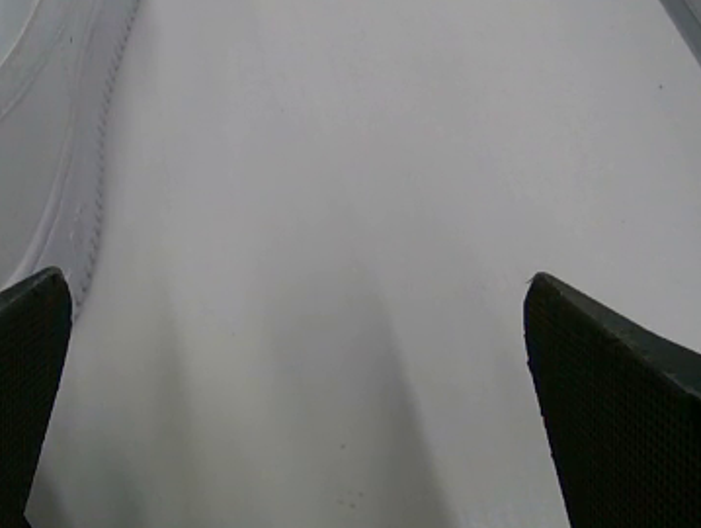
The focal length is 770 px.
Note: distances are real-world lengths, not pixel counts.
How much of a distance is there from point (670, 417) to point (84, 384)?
16.1 centimetres

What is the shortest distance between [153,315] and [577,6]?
0.189 meters

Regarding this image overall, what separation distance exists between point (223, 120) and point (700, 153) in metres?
0.158

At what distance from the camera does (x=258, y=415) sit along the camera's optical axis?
209 millimetres

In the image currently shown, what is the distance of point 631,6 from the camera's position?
0.282 meters

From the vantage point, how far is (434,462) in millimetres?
206

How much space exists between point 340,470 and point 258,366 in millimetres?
36

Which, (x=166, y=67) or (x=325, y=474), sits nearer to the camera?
(x=325, y=474)

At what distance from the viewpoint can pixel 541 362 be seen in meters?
0.149

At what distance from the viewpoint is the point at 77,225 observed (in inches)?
8.44

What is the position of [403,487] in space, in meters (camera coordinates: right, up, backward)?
(0.013, -0.057, -0.203)

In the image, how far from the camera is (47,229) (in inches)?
7.70

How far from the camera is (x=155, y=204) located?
0.778ft

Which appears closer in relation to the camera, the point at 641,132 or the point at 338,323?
the point at 338,323

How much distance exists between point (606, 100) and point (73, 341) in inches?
7.45

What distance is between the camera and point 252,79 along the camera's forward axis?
0.260 m

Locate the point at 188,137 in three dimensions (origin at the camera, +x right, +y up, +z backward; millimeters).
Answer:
(-54, 42, -249)

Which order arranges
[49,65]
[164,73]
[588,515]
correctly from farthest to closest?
[164,73] > [49,65] > [588,515]

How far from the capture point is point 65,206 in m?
0.206

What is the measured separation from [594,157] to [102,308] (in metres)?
0.162

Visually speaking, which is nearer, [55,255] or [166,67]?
[55,255]

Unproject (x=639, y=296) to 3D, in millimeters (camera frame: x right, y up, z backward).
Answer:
(85, -9, -230)

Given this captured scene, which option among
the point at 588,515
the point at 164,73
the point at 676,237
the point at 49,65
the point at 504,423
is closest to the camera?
the point at 588,515
